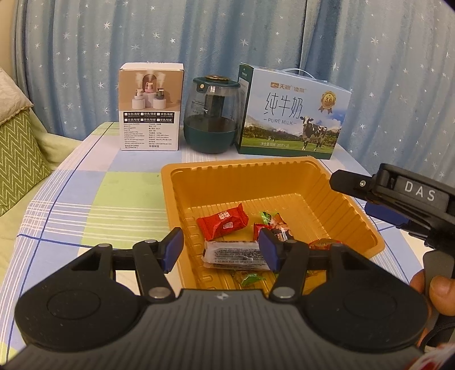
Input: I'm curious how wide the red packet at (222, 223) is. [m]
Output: roughly 0.032 meters
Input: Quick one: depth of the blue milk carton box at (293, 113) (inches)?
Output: 17.9 inches, roughly.
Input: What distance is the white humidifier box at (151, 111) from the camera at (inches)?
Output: The camera is 15.9 inches from the white humidifier box at (151, 111).
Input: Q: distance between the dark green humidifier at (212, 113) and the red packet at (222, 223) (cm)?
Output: About 25.0 centimeters, straight-line.
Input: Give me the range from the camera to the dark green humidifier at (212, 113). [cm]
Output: Roughly 42.8 centimeters from the viewpoint.
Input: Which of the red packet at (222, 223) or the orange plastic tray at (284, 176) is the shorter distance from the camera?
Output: Looks like the red packet.
